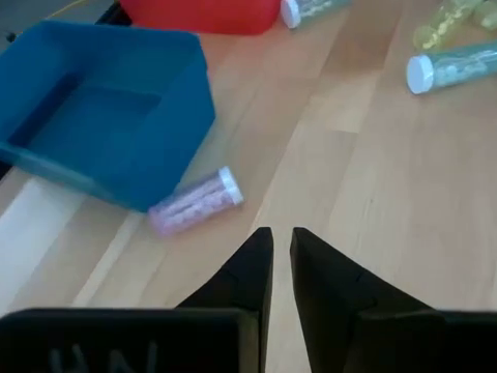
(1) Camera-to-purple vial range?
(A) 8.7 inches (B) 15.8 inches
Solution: (A) 8.7 inches
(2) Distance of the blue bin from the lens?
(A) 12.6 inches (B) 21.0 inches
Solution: (A) 12.6 inches
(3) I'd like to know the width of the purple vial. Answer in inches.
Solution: 1.0 inches.
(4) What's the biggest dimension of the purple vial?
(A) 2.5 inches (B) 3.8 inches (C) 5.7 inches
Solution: (A) 2.5 inches
